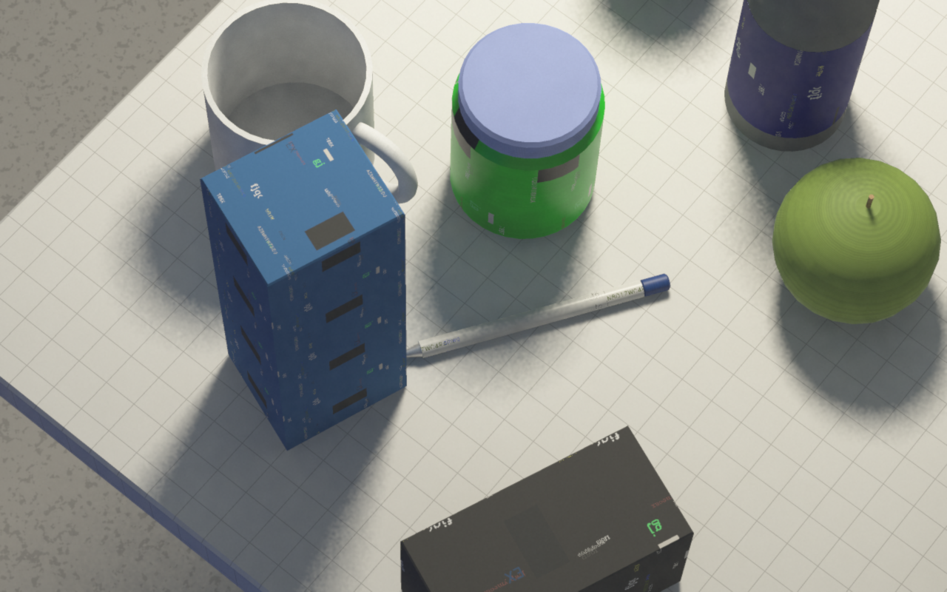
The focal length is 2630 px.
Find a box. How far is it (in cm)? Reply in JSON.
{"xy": [310, 277], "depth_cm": 116.0}
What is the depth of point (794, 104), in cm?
135.1
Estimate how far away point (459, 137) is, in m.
1.311
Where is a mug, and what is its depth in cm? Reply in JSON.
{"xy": [292, 83], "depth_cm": 140.4}
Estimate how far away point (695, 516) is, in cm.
131.0
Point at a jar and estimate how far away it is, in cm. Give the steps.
Location: (526, 130)
Opposite edges: (451, 129), (601, 132)
Apparent size = √((601 − 451)² + (132 − 129)²) = 150 px
Actual size ≈ 7.5 cm
Depth = focal length × actual size ÷ apparent size = 2630 × 7.5 ÷ 150 = 131.5 cm
